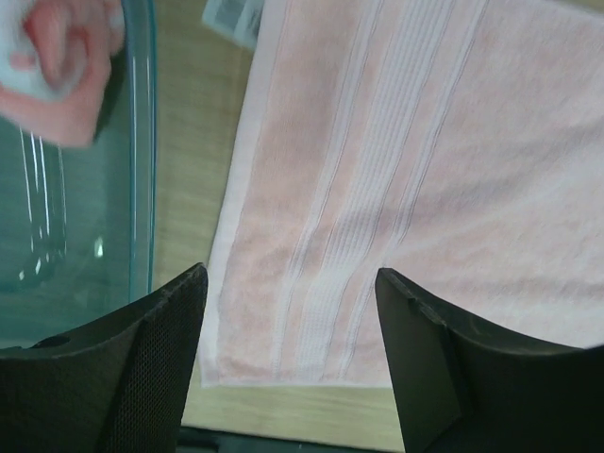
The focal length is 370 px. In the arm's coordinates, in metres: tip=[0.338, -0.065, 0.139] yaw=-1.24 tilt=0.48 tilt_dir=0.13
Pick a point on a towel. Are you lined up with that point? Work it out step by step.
Towel: at (420, 137)
Where the gripper would land: (278, 184)
Gap right in the image: about 0.101 m
Gap up in the image: about 0.032 m
Image right, in the arm's axes = (cos(yaw), sin(yaw)) = (cos(-1.24), sin(-1.24)) = (0.325, -0.946)
Image up, in the arm's axes = (-sin(yaw), cos(yaw)) = (0.946, 0.325)
Move = gap right * image right + gap up * image up = 0.101 * (0.325, -0.946) + 0.032 * (0.946, 0.325) = (0.063, -0.085) m
New position = tip + move = (0.338, -0.065) + (0.063, -0.085) = (0.401, -0.150) m
Length of the move = sqrt(0.063^2 + (-0.085)^2) = 0.106 m
Lined up (within 0.02 m)? 0.106 >= 0.02, so no
